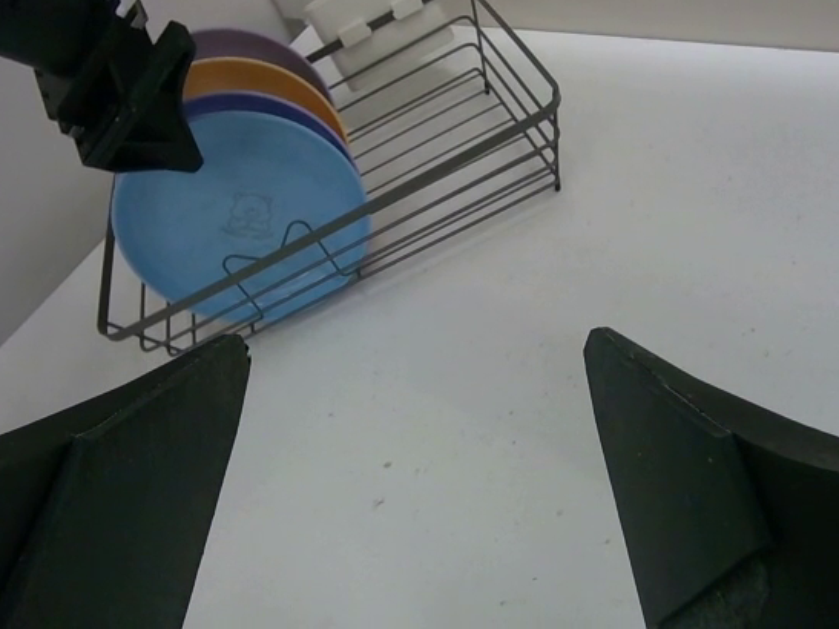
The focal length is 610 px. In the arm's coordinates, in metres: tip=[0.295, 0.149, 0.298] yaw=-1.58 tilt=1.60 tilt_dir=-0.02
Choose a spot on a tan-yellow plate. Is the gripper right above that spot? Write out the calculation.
Tan-yellow plate: pixel (224, 72)
Going straight down, the gripper lands at: (591, 600)
Offset right in the picture ~ -0.196 m
Offset up in the picture ~ 0.351 m
Picture right, in the arm's axes = (cos(yaw), sin(yaw)) = (cos(-1.58), sin(-1.58)) = (-0.009, -1.000)
Picture up, in the arm's axes = (-sin(yaw), cos(yaw)) = (1.000, -0.009)
Move = offset right * picture right + offset up * picture up = -0.196 * (-0.009, -1.000) + 0.351 * (1.000, -0.009) = (0.353, 0.193) m
Target = tip + move = (0.295, 0.149) + (0.353, 0.193) = (0.648, 0.342) m
Distance to move = sqrt(0.353**2 + 0.193**2) = 0.402 m
Lined up (within 0.02 m)? 0.402 >= 0.02, so no
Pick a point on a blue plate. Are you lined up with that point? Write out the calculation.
Blue plate: pixel (272, 180)
Going straight down, the gripper lands at: (591, 600)
Offset right in the picture ~ -0.177 m
Offset up in the picture ~ 0.280 m
Picture right, in the arm's axes = (cos(yaw), sin(yaw)) = (cos(-1.58), sin(-1.58)) = (-0.009, -1.000)
Picture up, in the arm's axes = (-sin(yaw), cos(yaw)) = (1.000, -0.009)
Move = offset right * picture right + offset up * picture up = -0.177 * (-0.009, -1.000) + 0.280 * (1.000, -0.009) = (0.282, 0.174) m
Target = tip + move = (0.295, 0.149) + (0.282, 0.174) = (0.577, 0.323) m
Distance to move = sqrt(0.282**2 + 0.174**2) = 0.331 m
Lined up (within 0.02 m)? 0.331 >= 0.02, so no
